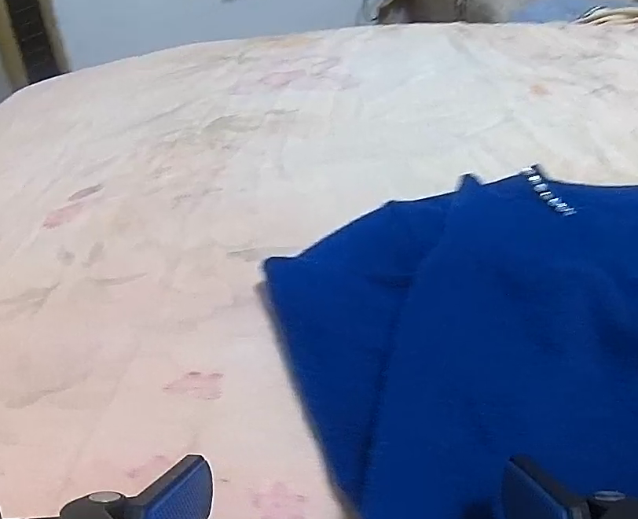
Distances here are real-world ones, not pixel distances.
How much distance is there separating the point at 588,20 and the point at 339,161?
0.477 m

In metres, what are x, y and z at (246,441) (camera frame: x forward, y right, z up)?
(0.208, -0.027, -0.066)

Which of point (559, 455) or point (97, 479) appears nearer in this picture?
point (559, 455)

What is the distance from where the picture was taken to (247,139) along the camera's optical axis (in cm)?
40.7

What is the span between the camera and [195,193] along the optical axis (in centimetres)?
35.6

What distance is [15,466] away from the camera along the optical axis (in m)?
0.207

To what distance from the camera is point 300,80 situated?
1.602 ft

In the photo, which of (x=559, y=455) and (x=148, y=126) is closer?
(x=559, y=455)

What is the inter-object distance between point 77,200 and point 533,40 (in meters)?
0.448

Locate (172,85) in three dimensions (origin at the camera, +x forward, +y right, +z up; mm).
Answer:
(528, -138, 165)

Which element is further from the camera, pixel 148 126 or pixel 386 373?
pixel 148 126

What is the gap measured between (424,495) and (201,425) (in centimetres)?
9.3

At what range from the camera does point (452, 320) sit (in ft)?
0.721

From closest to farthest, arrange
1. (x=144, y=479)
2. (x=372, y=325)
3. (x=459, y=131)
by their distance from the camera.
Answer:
(x=144, y=479), (x=372, y=325), (x=459, y=131)

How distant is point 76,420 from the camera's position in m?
0.224

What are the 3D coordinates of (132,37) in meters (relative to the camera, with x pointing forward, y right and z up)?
(1.268, -0.439, 0.526)

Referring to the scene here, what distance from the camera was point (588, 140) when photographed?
364 mm

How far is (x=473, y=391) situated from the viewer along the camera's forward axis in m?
0.193

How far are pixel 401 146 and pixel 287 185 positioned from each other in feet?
0.264

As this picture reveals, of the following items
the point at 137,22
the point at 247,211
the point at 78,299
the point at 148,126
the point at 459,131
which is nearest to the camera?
the point at 78,299

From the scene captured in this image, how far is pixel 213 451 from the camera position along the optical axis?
20.6 cm

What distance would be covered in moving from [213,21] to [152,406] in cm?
123.4
